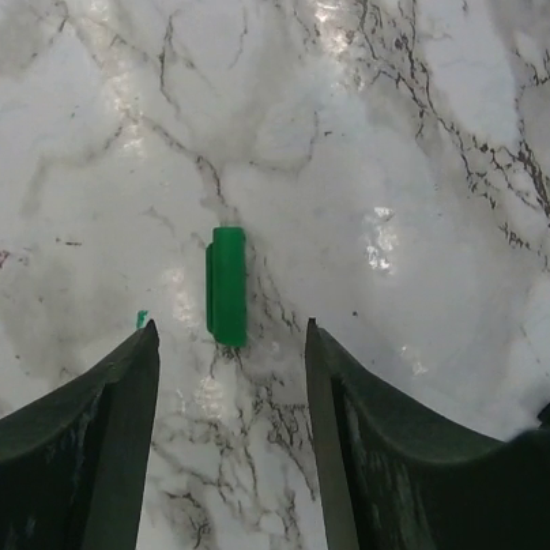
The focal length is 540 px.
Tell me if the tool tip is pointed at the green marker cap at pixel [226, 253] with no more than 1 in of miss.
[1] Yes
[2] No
[1] Yes
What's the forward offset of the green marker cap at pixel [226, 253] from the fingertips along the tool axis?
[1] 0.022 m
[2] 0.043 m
[2] 0.043 m
